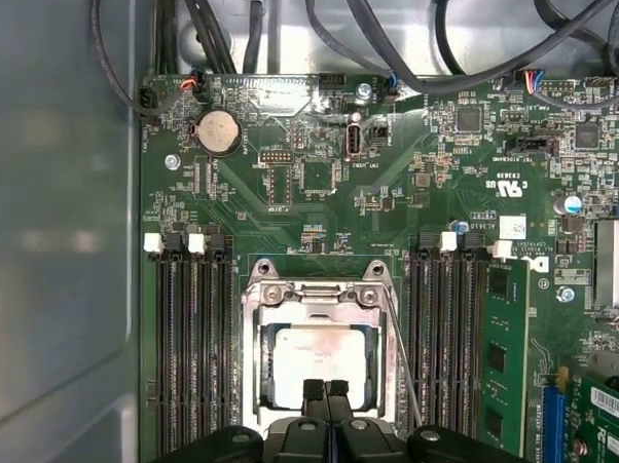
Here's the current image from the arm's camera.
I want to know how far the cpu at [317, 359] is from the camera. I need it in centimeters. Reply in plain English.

Looking through the camera, the cpu at [317, 359] is about 19.3 cm away.

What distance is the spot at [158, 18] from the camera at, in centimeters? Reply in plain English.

The distance between the lens and the spot at [158, 18] is 21.6 cm.

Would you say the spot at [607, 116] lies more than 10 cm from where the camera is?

yes

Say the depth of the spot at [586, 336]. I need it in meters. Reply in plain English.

Measured from the camera, the spot at [586, 336] is 0.200 m away.

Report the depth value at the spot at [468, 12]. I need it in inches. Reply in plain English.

Along the camera's viewing axis, the spot at [468, 12] is 8.5 in out.

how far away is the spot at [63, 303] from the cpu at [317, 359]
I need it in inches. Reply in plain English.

From the cpu at [317, 359] to the spot at [63, 303] it is 4.3 in.

